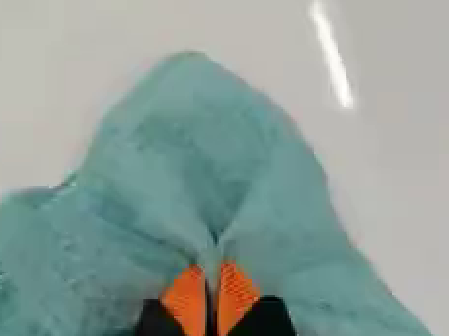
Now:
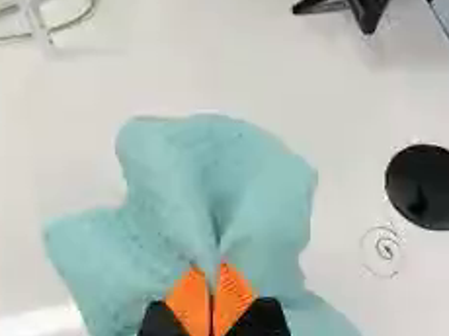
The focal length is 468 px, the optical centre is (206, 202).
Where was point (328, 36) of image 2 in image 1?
out of view
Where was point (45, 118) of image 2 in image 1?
out of view
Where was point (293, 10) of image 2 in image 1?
out of view
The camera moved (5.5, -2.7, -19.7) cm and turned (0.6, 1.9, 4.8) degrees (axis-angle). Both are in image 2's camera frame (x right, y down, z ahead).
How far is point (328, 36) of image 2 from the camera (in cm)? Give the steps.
Same point in image 1: out of view, so can't triangulate
Depth by eye ~ 52.0 cm
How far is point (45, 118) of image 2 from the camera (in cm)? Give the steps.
Same point in image 1: out of view, so can't triangulate
Depth by eye ~ 47.9 cm
